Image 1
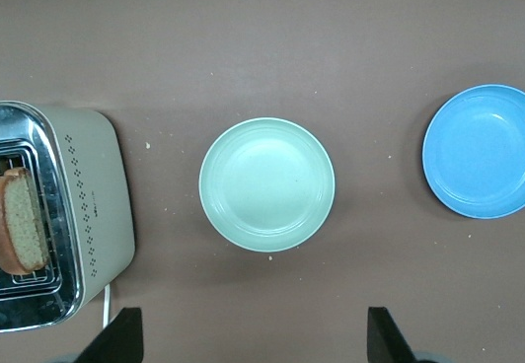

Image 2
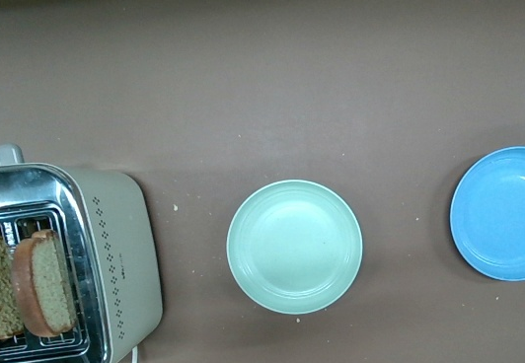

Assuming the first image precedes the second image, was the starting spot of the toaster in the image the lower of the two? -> no
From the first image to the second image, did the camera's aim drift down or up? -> up
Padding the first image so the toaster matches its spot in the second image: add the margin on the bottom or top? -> top
